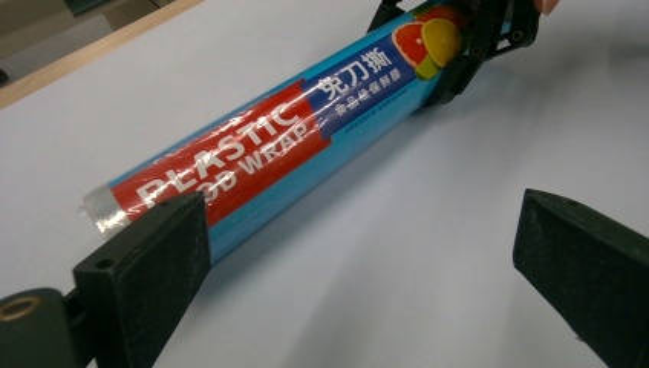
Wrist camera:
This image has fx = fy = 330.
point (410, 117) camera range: 24.4 cm.
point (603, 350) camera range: 7.0 cm.
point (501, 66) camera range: 27.6 cm.
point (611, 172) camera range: 19.7 cm.
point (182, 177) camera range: 14.8 cm.
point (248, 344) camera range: 15.3 cm.
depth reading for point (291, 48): 32.5 cm.
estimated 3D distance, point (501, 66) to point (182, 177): 26.4 cm.
